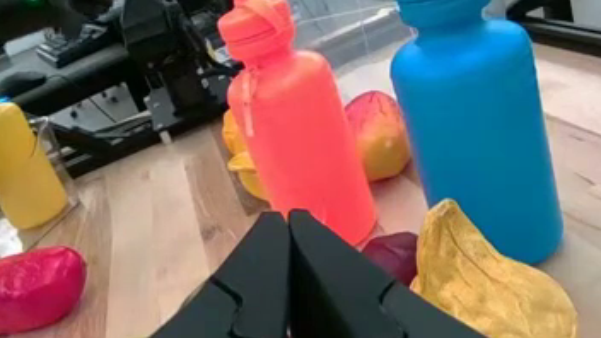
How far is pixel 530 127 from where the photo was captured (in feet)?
0.998

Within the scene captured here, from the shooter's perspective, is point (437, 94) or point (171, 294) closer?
point (437, 94)

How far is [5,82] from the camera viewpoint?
108.2cm

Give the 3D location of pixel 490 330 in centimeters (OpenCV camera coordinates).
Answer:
(7.9, 6.7, 24.7)

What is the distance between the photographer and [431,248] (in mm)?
265

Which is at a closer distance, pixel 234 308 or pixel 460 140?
pixel 234 308

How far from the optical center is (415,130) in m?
0.322

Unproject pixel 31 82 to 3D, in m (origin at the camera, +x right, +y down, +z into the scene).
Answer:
(-0.559, -0.179, 1.089)

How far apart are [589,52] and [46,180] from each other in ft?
1.891

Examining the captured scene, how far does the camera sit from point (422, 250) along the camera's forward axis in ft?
0.880

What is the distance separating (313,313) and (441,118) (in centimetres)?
23.6

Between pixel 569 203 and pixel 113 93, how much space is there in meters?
1.024

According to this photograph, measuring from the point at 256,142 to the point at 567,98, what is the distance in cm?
28.9

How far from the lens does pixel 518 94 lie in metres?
0.293

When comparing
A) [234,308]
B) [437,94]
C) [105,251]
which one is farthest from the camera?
[105,251]

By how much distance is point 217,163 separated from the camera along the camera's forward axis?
0.620m

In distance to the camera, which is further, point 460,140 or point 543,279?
point 460,140

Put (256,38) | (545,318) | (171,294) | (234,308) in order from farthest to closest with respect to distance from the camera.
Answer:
(171,294)
(256,38)
(545,318)
(234,308)

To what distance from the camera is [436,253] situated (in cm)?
26.4

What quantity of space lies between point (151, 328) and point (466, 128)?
257mm

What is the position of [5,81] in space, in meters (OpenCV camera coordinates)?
(-0.614, -0.183, 1.085)

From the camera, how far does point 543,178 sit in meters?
0.321

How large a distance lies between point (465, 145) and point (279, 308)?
253 millimetres
